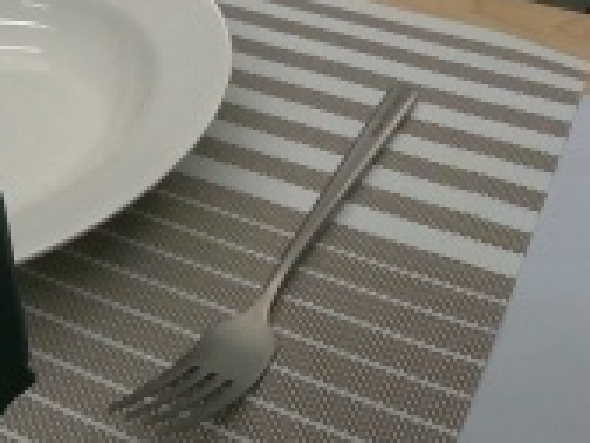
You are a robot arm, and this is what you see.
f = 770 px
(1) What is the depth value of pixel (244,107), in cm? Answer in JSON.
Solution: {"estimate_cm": 32.3}
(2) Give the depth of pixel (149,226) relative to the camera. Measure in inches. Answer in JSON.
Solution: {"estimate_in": 10.8}
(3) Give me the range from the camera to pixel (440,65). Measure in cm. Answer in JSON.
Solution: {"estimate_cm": 33.9}
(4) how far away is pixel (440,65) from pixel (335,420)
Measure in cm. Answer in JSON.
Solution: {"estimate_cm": 18.3}
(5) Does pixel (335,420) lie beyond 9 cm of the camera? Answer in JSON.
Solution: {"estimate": true}
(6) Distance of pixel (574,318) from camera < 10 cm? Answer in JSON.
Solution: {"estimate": false}
